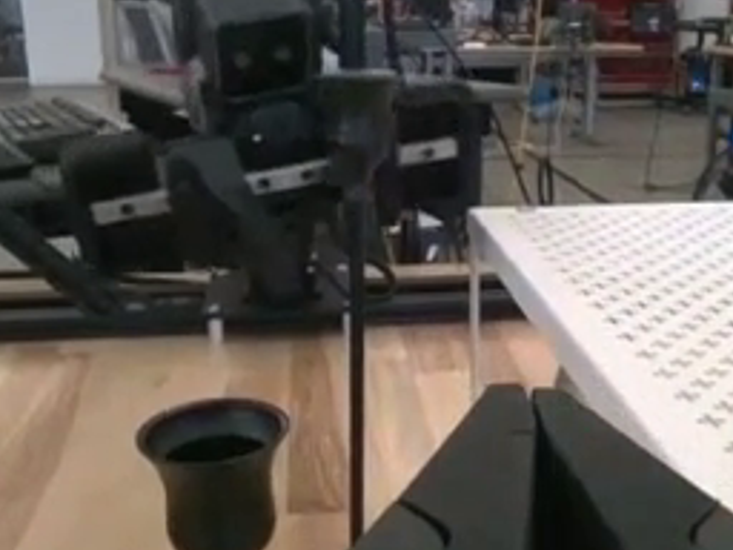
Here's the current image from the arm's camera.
closest to cam between the spot at (12, 356) and the spot at (471, 539)? Return JSON.
=> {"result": "spot at (471, 539)"}
What is the distance between the camera and the spot at (611, 253) (centimeters)? Return JSON.
=> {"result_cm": 39.3}
What's the distance to the spot at (61, 70) from the camera position (centimeters)? Return JSON.
=> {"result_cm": 437.3}
how far is the spot at (61, 70) from the spot at (588, 78) in real life
(Unit: centimeters) Return JSON.
=> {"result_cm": 246.8}
Distance of the spot at (588, 78) from the lens (centimeters)? Return JSON.
=> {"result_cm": 443.0}
please estimate depth for the spot at (651, 474)
(Unit: centimeters) Return JSON.
=> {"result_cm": 7.9}
The spot at (201, 233) is less than 70 centimeters from camera, true? Return JSON.
=> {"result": true}
